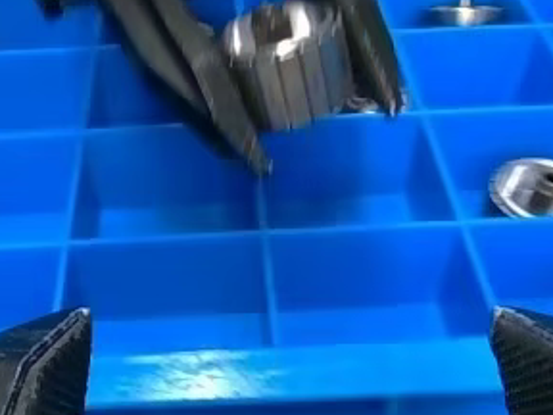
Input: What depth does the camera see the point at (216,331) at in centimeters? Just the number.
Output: 21.9
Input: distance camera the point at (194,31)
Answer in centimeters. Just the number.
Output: 18.3
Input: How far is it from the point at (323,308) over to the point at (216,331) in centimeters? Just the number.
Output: 3.3
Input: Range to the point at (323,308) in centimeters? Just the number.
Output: 22.7
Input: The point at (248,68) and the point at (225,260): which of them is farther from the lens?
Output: point at (225,260)
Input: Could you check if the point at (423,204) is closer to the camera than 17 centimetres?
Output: No
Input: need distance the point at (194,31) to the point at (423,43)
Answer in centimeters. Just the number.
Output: 12.6
